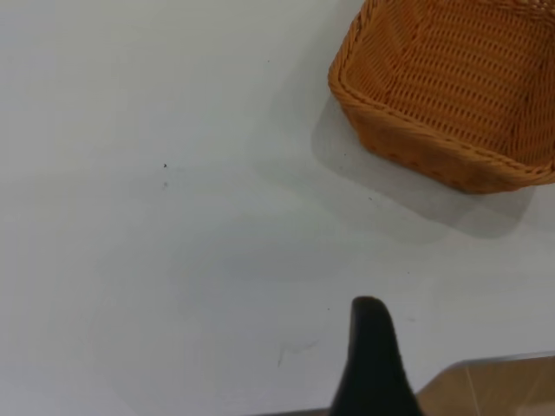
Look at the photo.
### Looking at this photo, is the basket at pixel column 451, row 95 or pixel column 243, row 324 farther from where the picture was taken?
basket at pixel column 451, row 95

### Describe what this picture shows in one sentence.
A brown woven basket sits at the upper right of a mostly bare white surface, with a dark, blurry gripper part poking in from the bottom edge.

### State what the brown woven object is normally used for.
Holding or carrying items

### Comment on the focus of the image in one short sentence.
The basket and white surface are fairly clear, while the dark part at the bottom edge is blurry.

